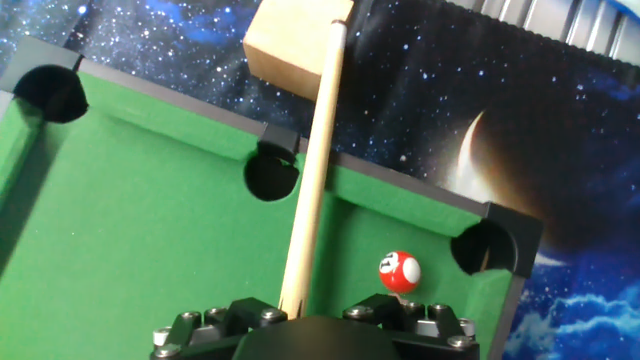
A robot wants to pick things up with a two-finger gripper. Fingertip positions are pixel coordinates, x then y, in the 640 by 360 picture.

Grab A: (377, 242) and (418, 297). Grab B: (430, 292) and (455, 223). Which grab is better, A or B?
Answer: A

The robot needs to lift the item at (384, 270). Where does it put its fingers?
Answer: [[385, 307], [406, 235]]

